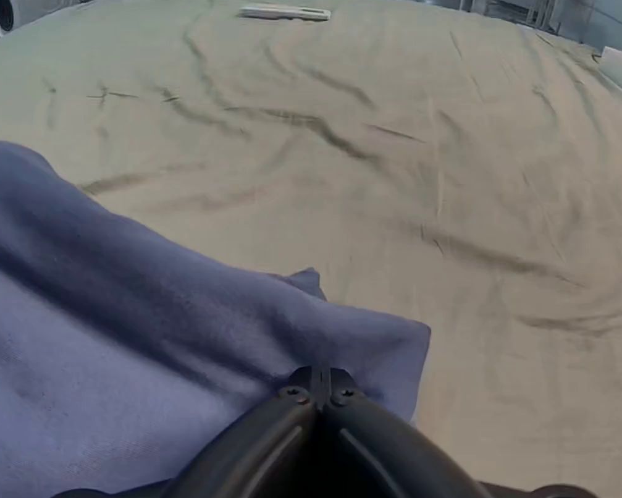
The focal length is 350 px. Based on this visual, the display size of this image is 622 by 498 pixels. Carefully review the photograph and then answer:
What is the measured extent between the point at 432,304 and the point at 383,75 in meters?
0.272

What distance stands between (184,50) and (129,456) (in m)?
0.436

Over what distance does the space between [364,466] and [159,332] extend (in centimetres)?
7.9

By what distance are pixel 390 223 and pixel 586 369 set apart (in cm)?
13.2

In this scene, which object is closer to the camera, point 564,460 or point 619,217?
point 564,460

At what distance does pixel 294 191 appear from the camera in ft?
0.675

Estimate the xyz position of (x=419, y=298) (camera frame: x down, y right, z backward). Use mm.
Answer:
(24, 51, -161)

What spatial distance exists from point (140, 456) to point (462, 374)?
0.424 feet

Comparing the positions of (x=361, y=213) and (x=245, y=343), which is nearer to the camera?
(x=245, y=343)

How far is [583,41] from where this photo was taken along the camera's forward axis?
2.250 m

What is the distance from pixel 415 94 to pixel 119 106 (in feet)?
0.924

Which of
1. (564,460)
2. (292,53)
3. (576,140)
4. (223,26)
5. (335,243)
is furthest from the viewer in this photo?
(223,26)

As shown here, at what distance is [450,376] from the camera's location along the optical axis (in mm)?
136

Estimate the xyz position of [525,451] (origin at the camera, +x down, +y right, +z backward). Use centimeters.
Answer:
(8.5, 8.7, -11.1)

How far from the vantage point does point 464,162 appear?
0.236 m

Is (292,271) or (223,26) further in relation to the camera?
(223,26)

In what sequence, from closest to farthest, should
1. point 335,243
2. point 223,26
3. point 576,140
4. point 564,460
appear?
point 564,460
point 335,243
point 576,140
point 223,26

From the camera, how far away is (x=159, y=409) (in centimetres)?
10.8

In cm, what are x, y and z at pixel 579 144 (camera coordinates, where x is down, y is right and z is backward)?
(-10.0, 26.8, -27.4)

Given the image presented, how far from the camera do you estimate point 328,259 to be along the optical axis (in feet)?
0.570

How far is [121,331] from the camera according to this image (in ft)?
0.366

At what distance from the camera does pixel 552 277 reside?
170 mm

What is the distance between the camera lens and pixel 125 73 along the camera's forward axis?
333 mm
